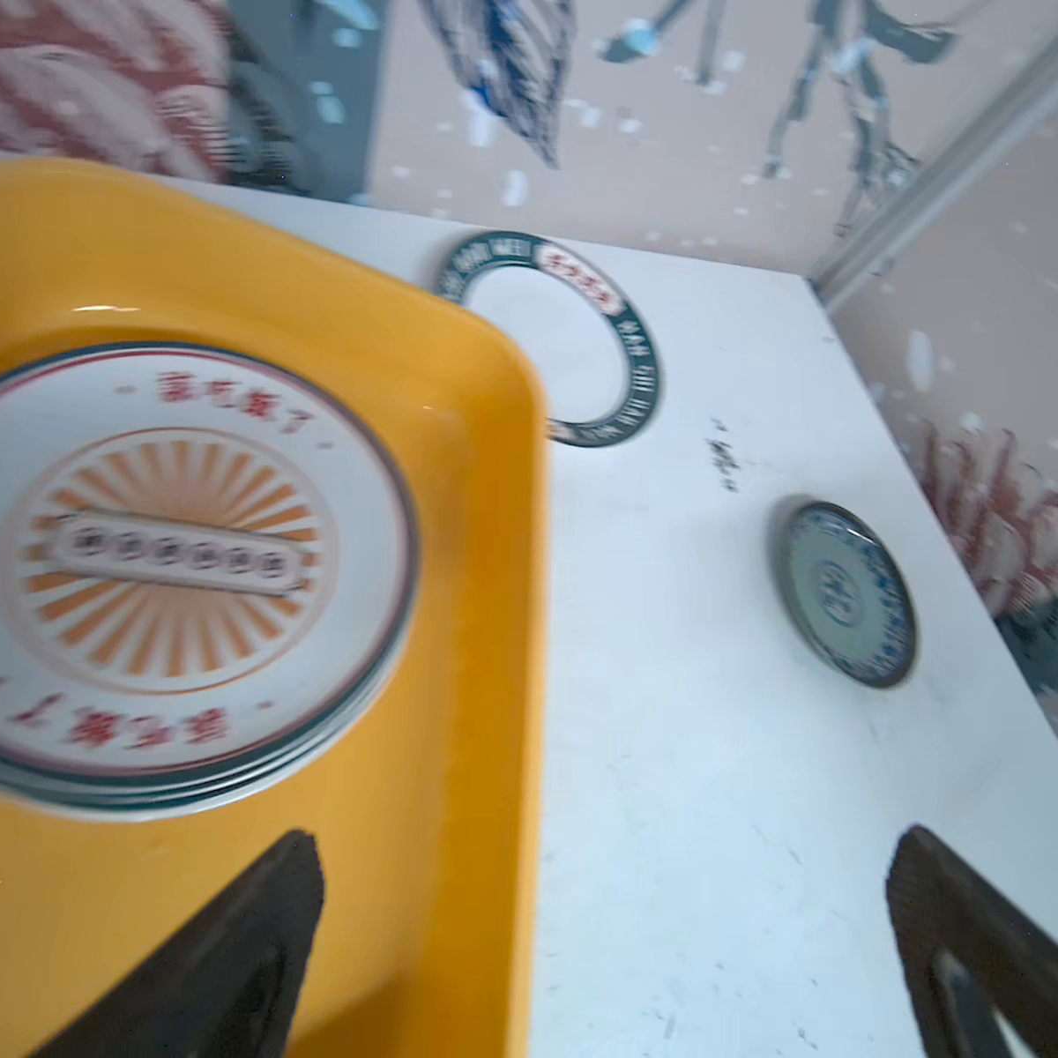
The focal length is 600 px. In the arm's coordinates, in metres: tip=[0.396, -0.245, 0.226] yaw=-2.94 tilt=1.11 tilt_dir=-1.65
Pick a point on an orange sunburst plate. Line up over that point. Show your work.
Orange sunburst plate: at (136, 569)
Spot straight below the gripper: (350, 901)
Gap right in the picture ≈ -0.108 m
Gap up in the picture ≈ 0.104 m
Picture right, in the arm's axes = (cos(yaw), sin(yaw)) = (cos(-2.94), sin(-2.94)) = (-0.980, -0.200)
Picture up, in the arm's axes = (-sin(yaw), cos(yaw)) = (0.200, -0.980)
Move = gap right × picture right + gap up × picture up = -0.108 × (-0.980, -0.200) + 0.104 × (0.200, -0.980) = (0.127, -0.080) m
Target = tip + move = (0.396, -0.245) + (0.127, -0.080) = (0.523, -0.325) m
Length of the move = √(0.127² + (-0.080)²) = 0.150 m
Lined up already (within 0.02 m)? 0.150 ≥ 0.02, so no
